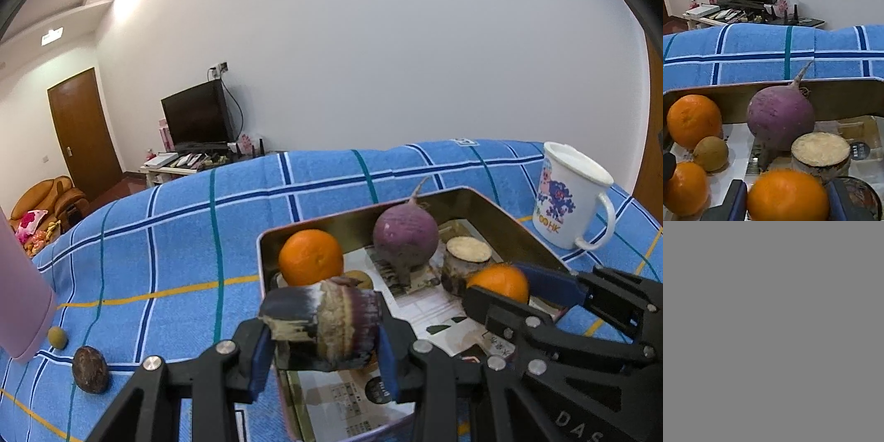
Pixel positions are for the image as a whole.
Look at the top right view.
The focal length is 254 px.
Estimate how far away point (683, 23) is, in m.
3.60
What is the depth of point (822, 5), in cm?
139.9
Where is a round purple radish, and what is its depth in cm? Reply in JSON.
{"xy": [781, 118], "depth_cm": 17.2}
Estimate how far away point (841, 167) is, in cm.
14.3
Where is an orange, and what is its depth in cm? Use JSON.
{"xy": [789, 205], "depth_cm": 9.7}
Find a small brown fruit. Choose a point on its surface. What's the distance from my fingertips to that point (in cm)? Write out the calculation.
Where the fingertips would meet: pixel (787, 191), depth: about 12.9 cm
Small brown fruit: pixel (711, 153), depth: about 18.4 cm
Ahead = object depth - fingertip depth = 18.4 - 12.9 = 5.5 cm
Right of the fingertips: about -5.6 cm
Down from the fingertips: about -1.3 cm
Total distance = sqrt(ahead^2 + right^2 + down^2) = sqrt(5.5^2 + (-5.6)^2 + (-1.3)^2) = 8.0 cm
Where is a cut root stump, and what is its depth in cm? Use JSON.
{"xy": [820, 155], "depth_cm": 14.8}
